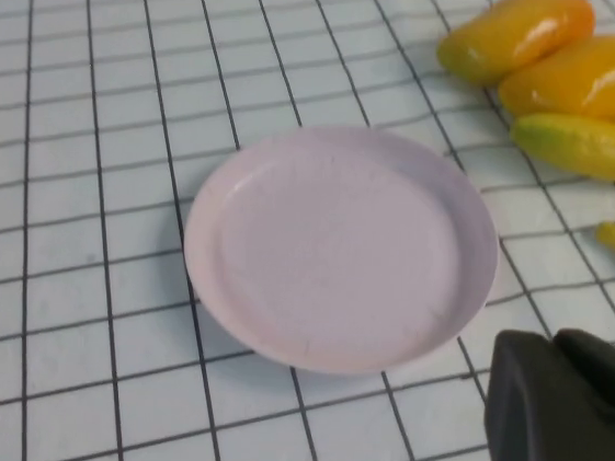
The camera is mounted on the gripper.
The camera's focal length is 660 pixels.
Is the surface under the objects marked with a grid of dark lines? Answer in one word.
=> Yes
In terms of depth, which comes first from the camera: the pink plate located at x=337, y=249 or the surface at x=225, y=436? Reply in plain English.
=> The nearer one is the surface at x=225, y=436.
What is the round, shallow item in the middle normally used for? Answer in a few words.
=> Serving or holding food
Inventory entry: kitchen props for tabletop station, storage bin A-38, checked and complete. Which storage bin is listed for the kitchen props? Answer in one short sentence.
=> The kitchen props are listed in storage bin A-38.
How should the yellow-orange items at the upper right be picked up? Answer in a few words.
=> Gently, without squeezing hard
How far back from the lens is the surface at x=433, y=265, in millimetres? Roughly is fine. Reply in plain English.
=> The surface at x=433, y=265 sits about 396 millimetres away.
